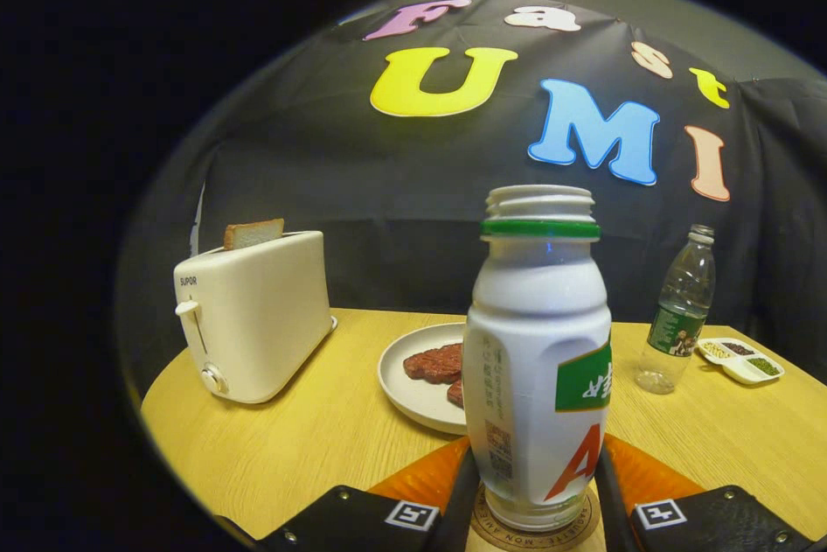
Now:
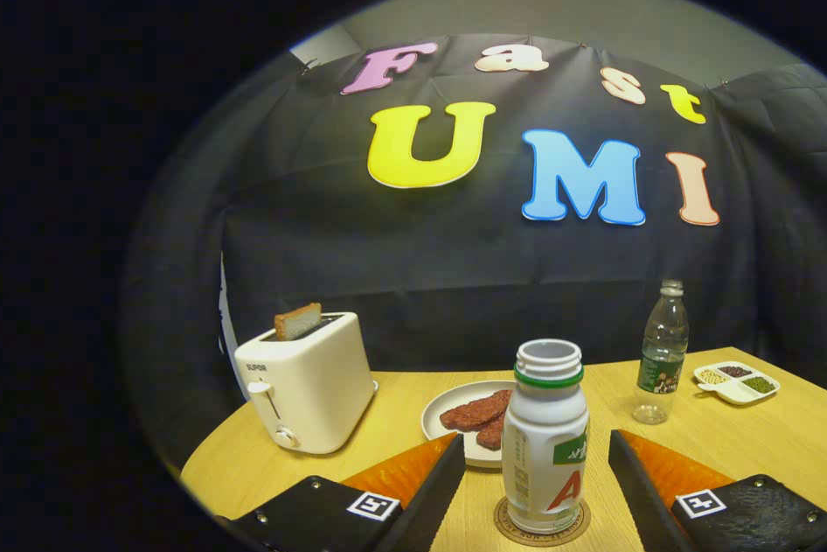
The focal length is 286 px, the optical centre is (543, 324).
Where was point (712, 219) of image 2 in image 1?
[723, 195]
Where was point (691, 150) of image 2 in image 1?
[711, 129]
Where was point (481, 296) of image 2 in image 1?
[468, 236]
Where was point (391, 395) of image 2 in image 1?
[349, 335]
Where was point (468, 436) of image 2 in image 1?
[437, 389]
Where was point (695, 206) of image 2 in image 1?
[708, 180]
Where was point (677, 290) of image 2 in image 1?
[708, 237]
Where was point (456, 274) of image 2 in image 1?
[444, 208]
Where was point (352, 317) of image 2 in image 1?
[316, 234]
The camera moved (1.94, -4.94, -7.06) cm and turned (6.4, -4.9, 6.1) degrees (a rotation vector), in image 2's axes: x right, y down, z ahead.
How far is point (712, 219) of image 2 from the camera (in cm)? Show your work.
In image 1: (723, 195)
Lens distortion: too large to triangulate
Depth ~ 73.4 cm
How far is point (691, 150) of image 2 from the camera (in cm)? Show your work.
In image 1: (711, 129)
Lens distortion: too large to triangulate
Depth ~ 66.1 cm
